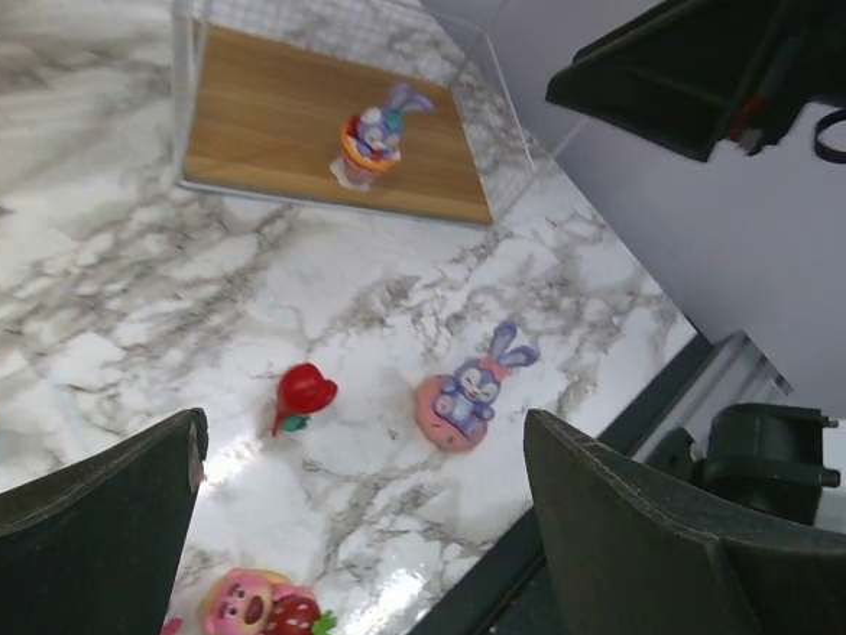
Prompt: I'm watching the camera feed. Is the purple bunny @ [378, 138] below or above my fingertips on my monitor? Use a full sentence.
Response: The purple bunny @ [378, 138] appears above the fingertips in the picture.

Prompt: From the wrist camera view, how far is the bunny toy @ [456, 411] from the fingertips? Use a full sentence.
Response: Measured at the fingertips, my distance to the bunny toy @ [456, 411] is 11.0 in.

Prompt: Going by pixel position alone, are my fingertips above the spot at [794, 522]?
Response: Yes.

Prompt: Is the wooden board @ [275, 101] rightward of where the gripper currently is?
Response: No

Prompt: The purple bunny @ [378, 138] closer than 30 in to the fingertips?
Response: Yes

